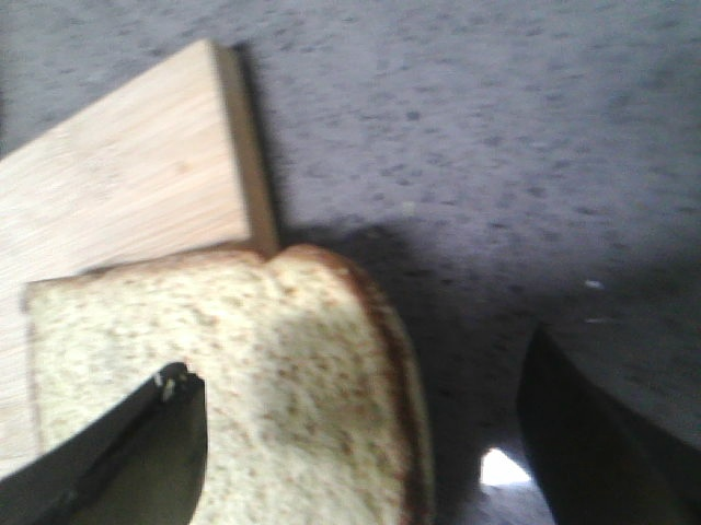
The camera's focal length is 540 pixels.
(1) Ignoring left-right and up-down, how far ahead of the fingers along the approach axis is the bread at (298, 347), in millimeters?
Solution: 29 mm
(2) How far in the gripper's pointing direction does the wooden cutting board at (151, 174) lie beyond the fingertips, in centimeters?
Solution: 10.0 cm
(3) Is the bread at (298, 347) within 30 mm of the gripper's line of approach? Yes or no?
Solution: yes
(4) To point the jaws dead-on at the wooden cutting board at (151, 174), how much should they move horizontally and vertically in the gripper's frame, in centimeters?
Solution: 7.6 cm left / 2.7 cm up
